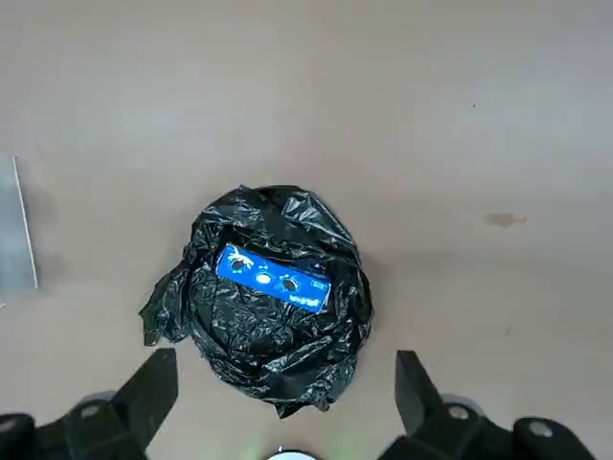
Tell me the distance between the camera and the point at (255, 341).

roughly 26.1 inches

Along the viewing direction, how far away is the blue packet at (274, 278)?

roughly 22.8 inches

What's the distance to the black bag at (278, 360) from the camera position?

roughly 25.7 inches

Tell me how far into the scene the point at (190, 368) sits, measured from the camera.

roughly 26.9 inches

Distance between the black bag at (278, 360) and the blue packet at (274, 278) please

roughly 6.7 inches

Need depth of the point at (87, 237) from the camera.

roughly 25.0 inches

Roughly how much farther back than the point at (242, 129) is the point at (76, 396)?

roughly 4.1 inches

